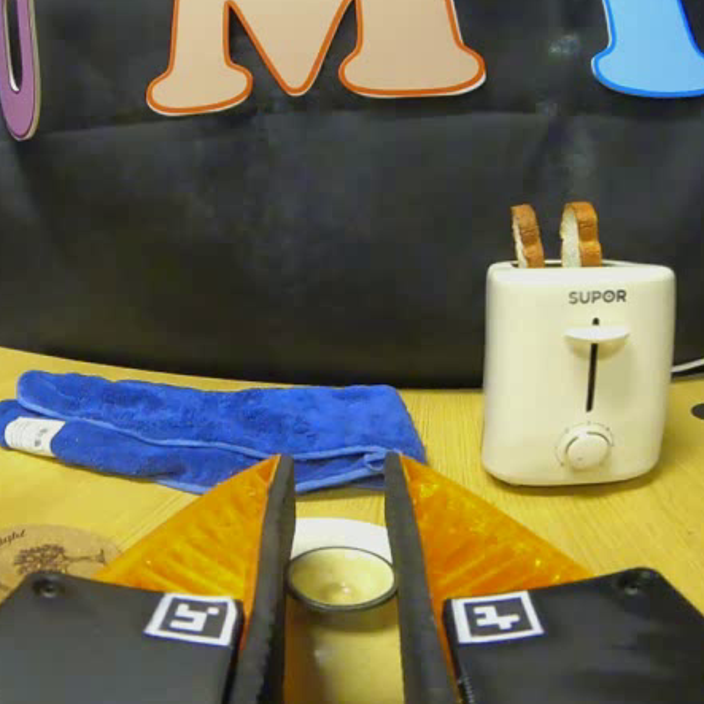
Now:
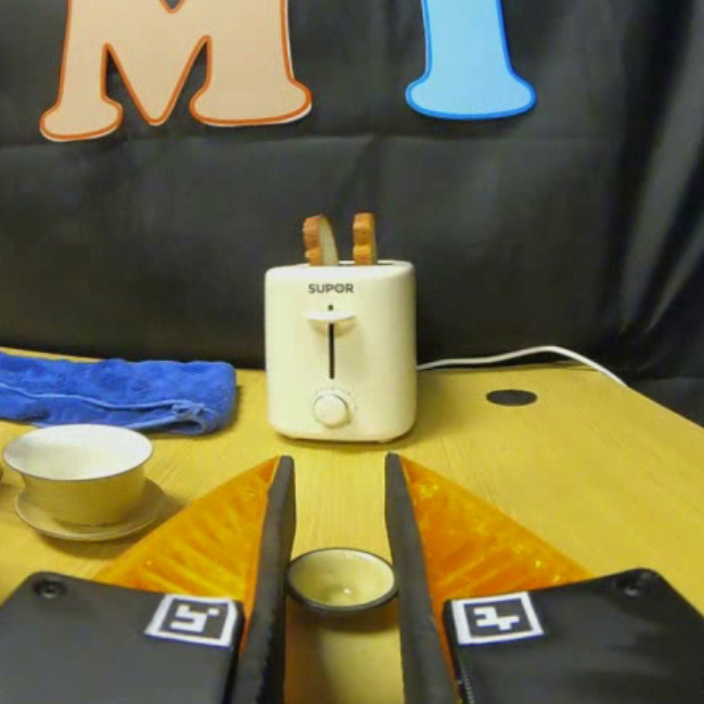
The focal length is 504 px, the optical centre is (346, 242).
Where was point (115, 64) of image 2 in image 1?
[240, 24]
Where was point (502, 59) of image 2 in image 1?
[685, 33]
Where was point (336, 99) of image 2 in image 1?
[510, 69]
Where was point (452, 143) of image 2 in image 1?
[639, 124]
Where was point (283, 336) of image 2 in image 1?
[519, 358]
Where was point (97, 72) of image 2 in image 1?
[218, 33]
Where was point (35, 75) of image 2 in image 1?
[135, 42]
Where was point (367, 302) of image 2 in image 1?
[634, 314]
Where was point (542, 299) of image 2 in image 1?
out of view
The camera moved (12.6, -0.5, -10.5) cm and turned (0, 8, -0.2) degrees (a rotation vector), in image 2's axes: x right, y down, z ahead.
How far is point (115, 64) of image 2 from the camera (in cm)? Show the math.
Same point in image 1: (240, 24)
Lens distortion: too large to triangulate
Depth by eye ~ 60.6 cm
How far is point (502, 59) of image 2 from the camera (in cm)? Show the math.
Same point in image 1: (685, 33)
Lens distortion: too large to triangulate
Depth by eye ~ 60.9 cm
